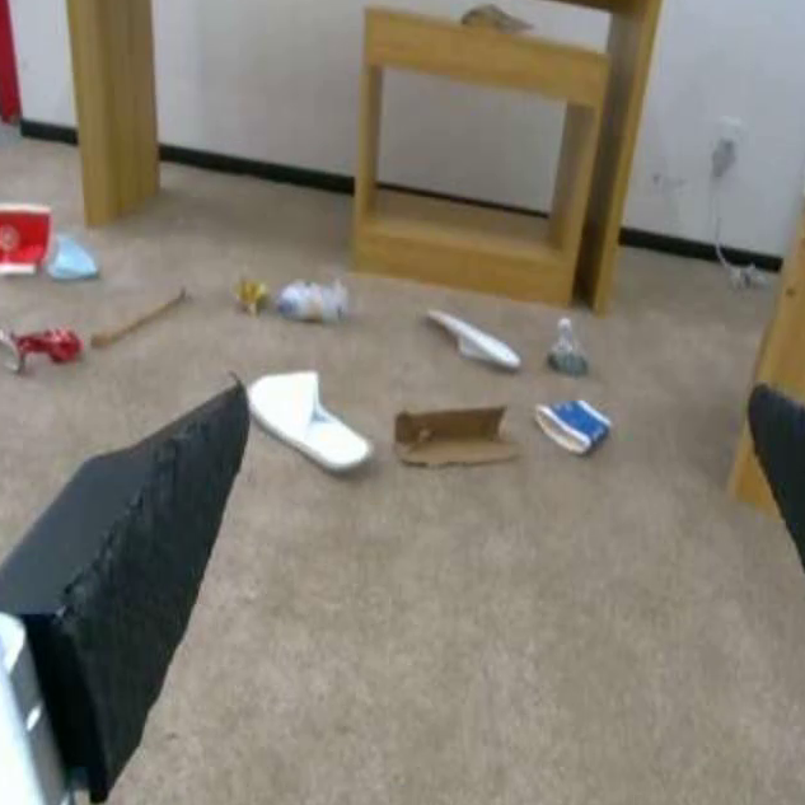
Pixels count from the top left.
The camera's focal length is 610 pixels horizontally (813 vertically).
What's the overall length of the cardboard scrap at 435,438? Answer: Somewhere around 7.5 in.
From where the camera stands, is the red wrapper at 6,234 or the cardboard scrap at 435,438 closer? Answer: Going with the cardboard scrap.
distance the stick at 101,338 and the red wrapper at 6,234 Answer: The distance is about 14.4 in.
